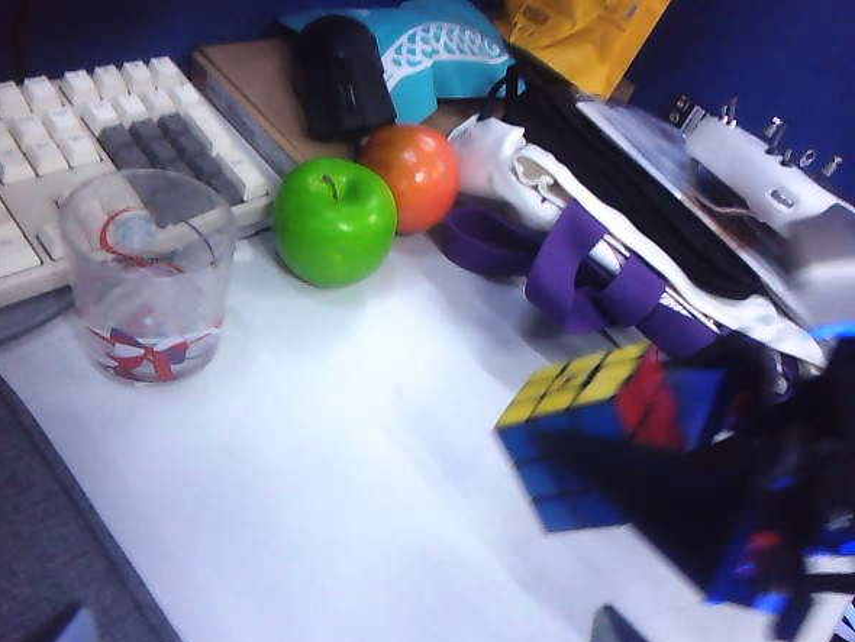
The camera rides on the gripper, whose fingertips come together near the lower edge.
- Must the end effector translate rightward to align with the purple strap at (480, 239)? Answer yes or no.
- yes
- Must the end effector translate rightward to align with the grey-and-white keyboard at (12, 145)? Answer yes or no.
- no
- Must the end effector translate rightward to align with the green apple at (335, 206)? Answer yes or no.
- no
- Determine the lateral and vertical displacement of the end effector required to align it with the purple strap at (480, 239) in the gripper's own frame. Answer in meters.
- right: 0.061 meters, down: 0.081 meters
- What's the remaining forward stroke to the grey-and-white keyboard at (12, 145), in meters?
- 0.310 meters
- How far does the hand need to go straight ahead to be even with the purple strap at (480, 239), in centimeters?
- 38.9 centimeters
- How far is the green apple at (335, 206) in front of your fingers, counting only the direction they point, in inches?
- 12.6 inches
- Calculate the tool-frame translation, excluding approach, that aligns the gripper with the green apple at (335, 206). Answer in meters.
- left: 0.035 meters, down: 0.037 meters
